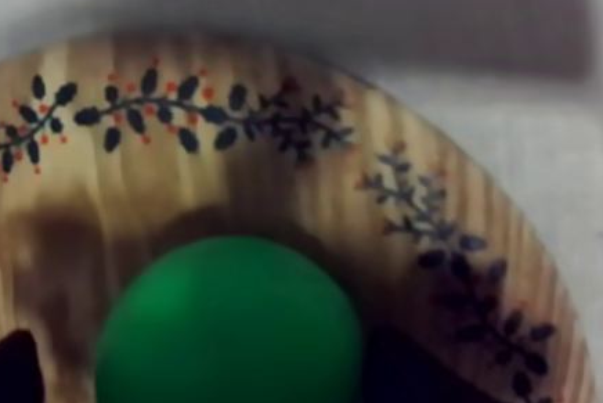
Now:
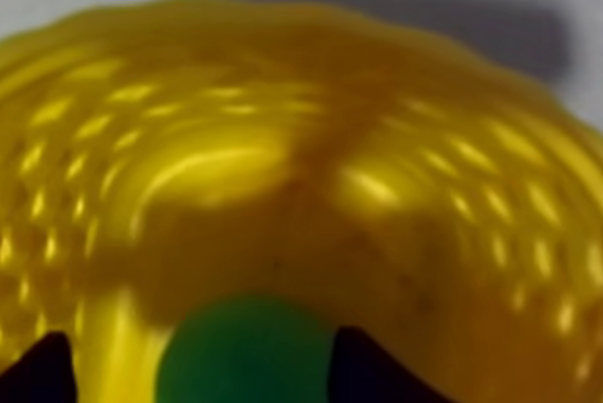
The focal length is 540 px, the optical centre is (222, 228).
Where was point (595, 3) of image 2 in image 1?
out of view
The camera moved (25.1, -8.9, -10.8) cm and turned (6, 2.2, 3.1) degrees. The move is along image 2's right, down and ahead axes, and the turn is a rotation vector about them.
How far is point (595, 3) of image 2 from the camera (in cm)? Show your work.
Same point in image 1: out of view, so can't triangulate
Depth by eye ≈ 16.5 cm
